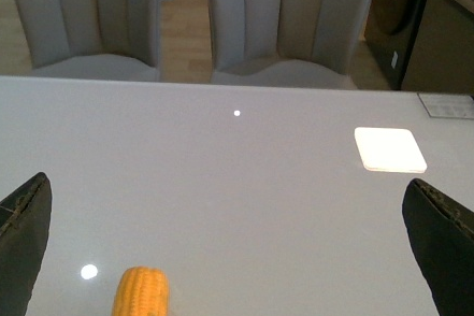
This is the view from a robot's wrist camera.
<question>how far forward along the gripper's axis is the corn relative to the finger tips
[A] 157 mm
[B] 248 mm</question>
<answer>A</answer>
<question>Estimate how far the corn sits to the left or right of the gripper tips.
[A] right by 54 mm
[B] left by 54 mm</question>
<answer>B</answer>
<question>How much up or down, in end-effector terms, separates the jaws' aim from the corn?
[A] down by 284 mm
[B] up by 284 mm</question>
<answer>A</answer>
